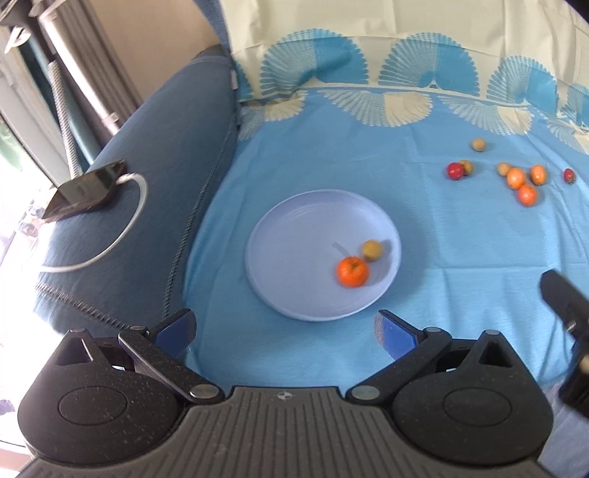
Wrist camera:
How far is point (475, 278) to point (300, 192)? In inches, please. 11.6in
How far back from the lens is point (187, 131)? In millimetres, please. 409mm
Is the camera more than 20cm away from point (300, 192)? yes
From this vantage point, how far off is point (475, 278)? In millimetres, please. 296mm
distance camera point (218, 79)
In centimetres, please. 51.5cm
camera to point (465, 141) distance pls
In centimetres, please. 43.3cm
